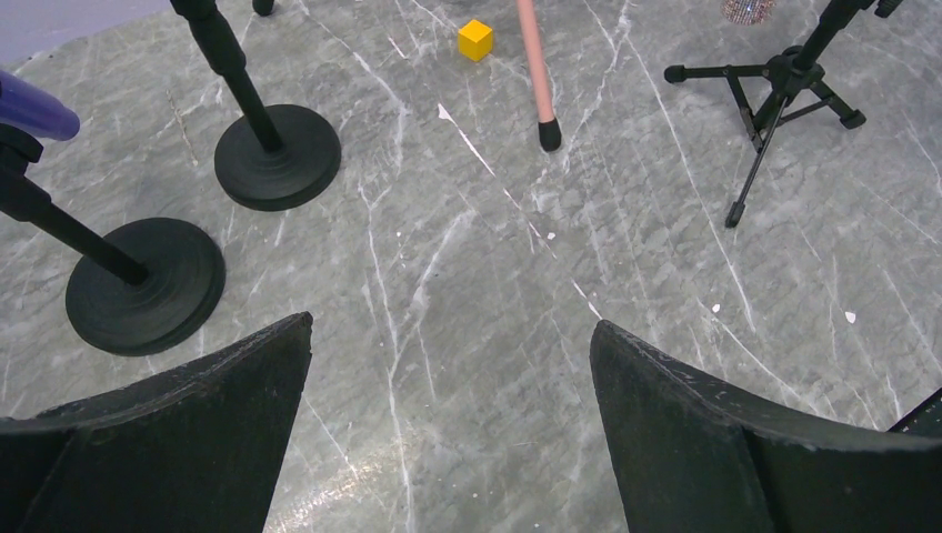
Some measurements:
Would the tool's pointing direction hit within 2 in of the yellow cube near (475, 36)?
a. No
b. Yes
a
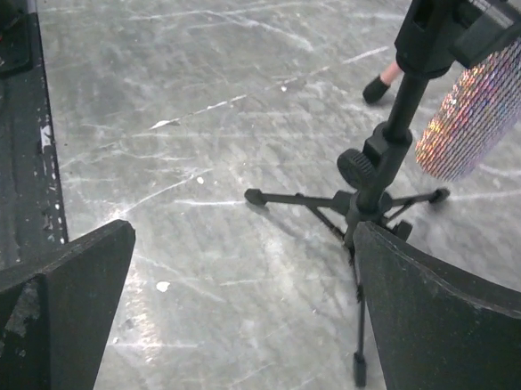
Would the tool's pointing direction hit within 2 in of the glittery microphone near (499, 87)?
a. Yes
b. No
b
